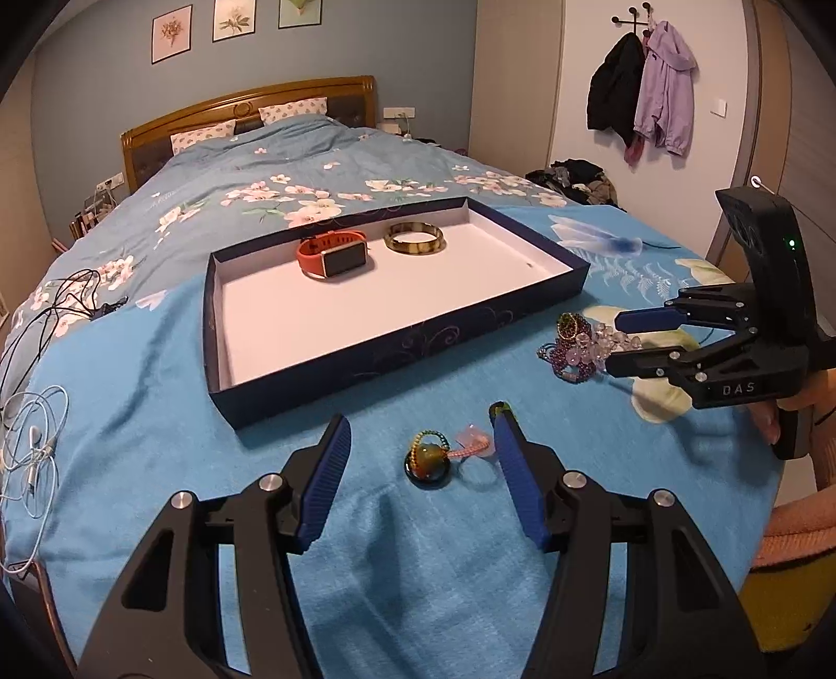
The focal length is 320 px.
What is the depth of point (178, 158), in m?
1.215
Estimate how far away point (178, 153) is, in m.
1.237
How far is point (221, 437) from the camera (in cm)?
14.9
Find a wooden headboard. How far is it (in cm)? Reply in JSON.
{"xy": [352, 102], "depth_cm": 170.9}
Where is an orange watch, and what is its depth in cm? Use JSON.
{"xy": [326, 255], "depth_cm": 25.3}
